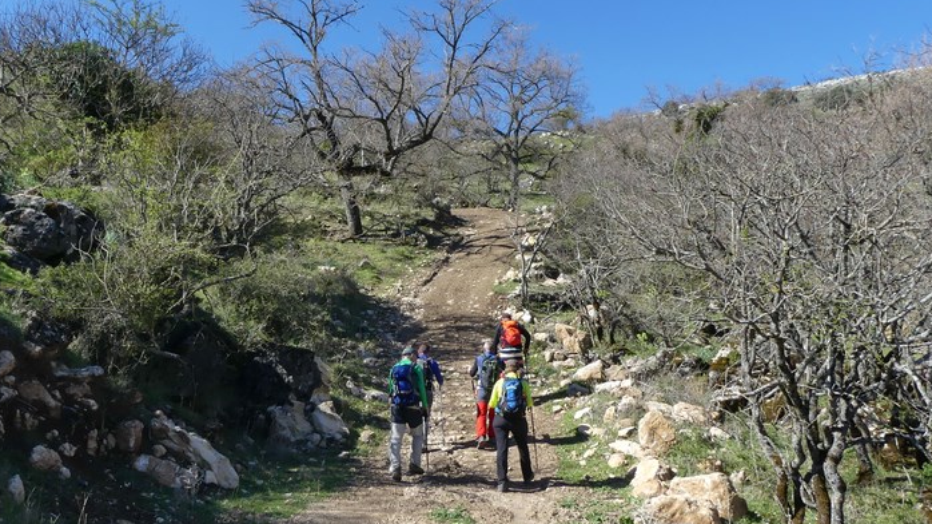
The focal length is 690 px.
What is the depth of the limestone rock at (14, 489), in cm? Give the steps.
Edge pixels: (11, 476), (22, 503)
Real size ≈ 24.6 cm
Apparent size = √((22 − 11)² + (503 − 476)²) = 29 px
Depth = focal length × real size ÷ apparent size = 690 × 24.6 ÷ 29 = 585.3 cm
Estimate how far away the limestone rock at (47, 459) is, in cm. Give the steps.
Edge pixels: (29, 458), (61, 458)
Real size ≈ 30.3 cm
Apparent size = 61 − 29 = 32 px
Depth = focal length × real size ÷ apparent size = 690 × 30.3 ÷ 32 = 653.3 cm
